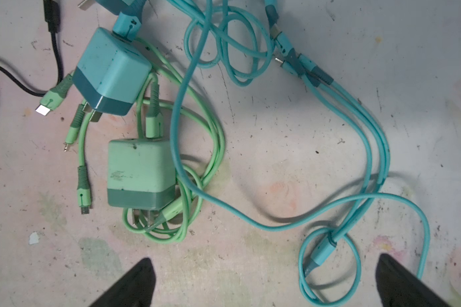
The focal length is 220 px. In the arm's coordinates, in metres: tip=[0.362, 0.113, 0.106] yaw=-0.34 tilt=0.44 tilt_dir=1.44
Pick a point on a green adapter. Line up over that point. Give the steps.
Green adapter: pixel (140, 180)
Going straight down, the gripper lands at: (270, 200)
Error right in the picture ≈ -0.088 m
Error up in the picture ≈ 0.022 m
Picture right, in the arm's axes = (cos(yaw), sin(yaw)) = (cos(-0.34), sin(-0.34)) = (0.943, -0.333)
Picture up, in the arm's axes = (-sin(yaw), cos(yaw)) = (0.333, 0.943)
Move = error right × picture right + error up × picture up = -0.088 × (0.943, -0.333) + 0.022 × (0.333, 0.943) = (-0.076, 0.050) m
Goal = tip + move = (0.362, 0.113) + (-0.076, 0.050) = (0.286, 0.163) m
Length of the move = √((-0.076)² + 0.050²) = 0.091 m
Already lined up (within 0.02 m)? 0.091 ≥ 0.02, so no
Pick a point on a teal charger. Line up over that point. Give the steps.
Teal charger: pixel (114, 69)
Going straight down, the gripper lands at: (270, 200)
Error right in the picture ≈ -0.103 m
Error up in the picture ≈ 0.093 m
Picture right, in the arm's axes = (cos(yaw), sin(yaw)) = (cos(-0.34), sin(-0.34)) = (0.943, -0.333)
Picture up, in the arm's axes = (-sin(yaw), cos(yaw)) = (0.333, 0.943)
Move = error right × picture right + error up × picture up = -0.103 × (0.943, -0.333) + 0.093 × (0.333, 0.943) = (-0.066, 0.122) m
Goal = tip + move = (0.362, 0.113) + (-0.066, 0.122) = (0.296, 0.235) m
Length of the move = √((-0.066)² + 0.122²) = 0.139 m
Already lined up (within 0.02 m)? 0.139 ≥ 0.02, so no
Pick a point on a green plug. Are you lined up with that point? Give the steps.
Green plug: pixel (83, 172)
Going straight down, the gripper lands at: (270, 200)
Error right in the picture ≈ -0.159 m
Error up in the picture ≈ 0.021 m
Picture right, in the arm's axes = (cos(yaw), sin(yaw)) = (cos(-0.34), sin(-0.34)) = (0.943, -0.333)
Picture up, in the arm's axes = (-sin(yaw), cos(yaw)) = (0.333, 0.943)
Move = error right × picture right + error up × picture up = -0.159 × (0.943, -0.333) + 0.021 × (0.333, 0.943) = (-0.143, 0.073) m
Goal = tip + move = (0.362, 0.113) + (-0.143, 0.073) = (0.219, 0.186) m
Length of the move = √((-0.143)² + 0.073²) = 0.161 m
Lined up (within 0.02 m)? 0.161 ≥ 0.02, so no
